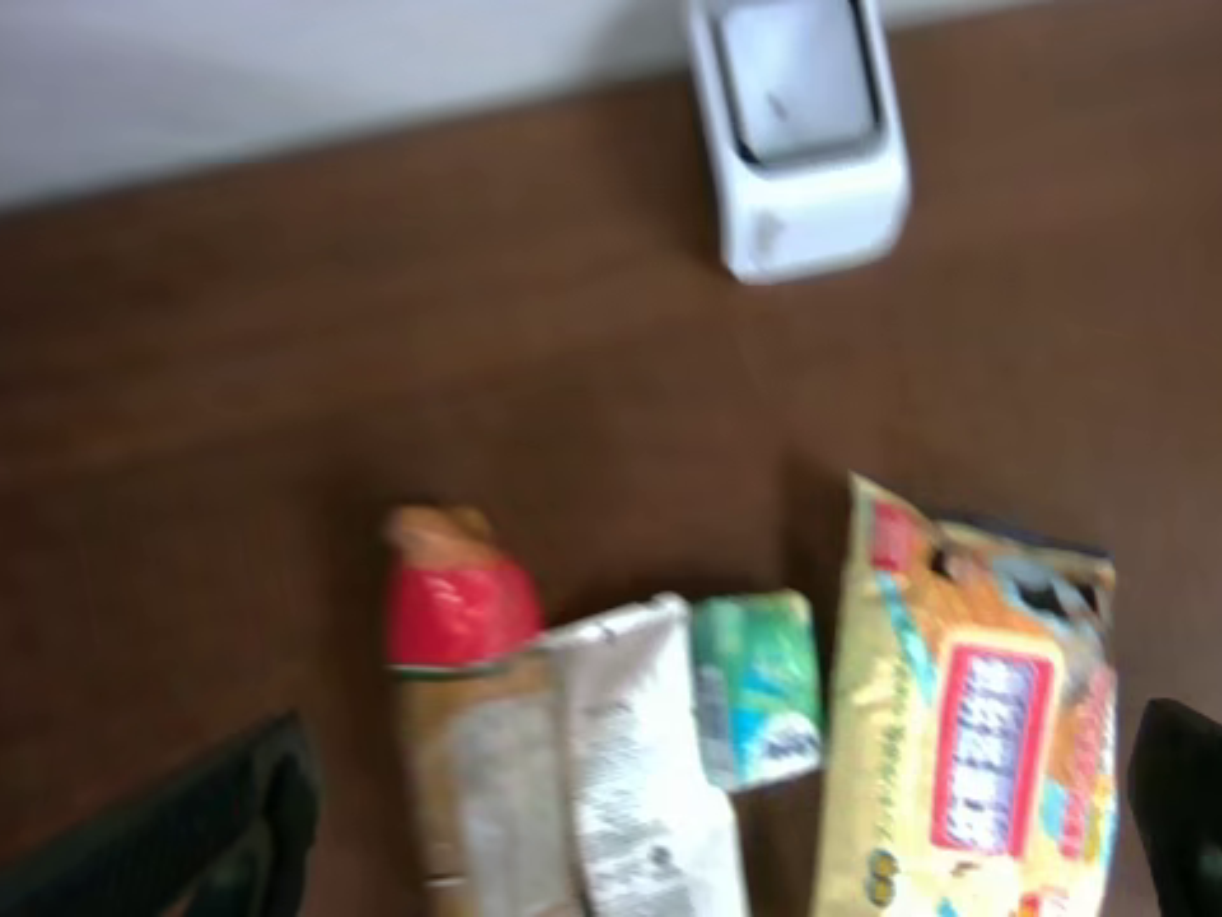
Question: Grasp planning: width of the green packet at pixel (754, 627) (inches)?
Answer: 2.1 inches.

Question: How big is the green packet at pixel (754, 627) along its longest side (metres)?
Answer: 0.076 metres.

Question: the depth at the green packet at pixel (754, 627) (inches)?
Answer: 13.8 inches.

